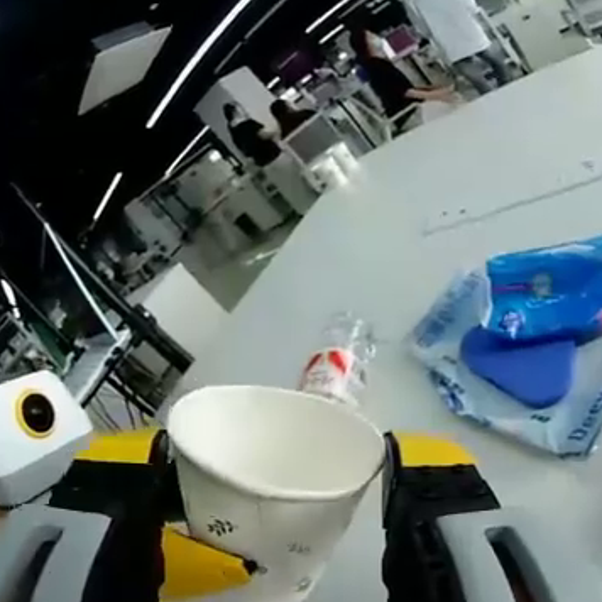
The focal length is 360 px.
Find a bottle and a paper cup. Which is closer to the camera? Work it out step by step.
Bottle: at (337, 371), depth ~ 30.4 cm
Paper cup: at (276, 464), depth ~ 9.9 cm
Depths: 9.9 < 30.4
Closer to the camera: paper cup
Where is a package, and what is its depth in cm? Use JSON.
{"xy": [553, 433], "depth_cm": 15.2}
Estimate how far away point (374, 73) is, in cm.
232.2
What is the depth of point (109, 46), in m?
2.30
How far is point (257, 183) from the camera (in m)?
4.35
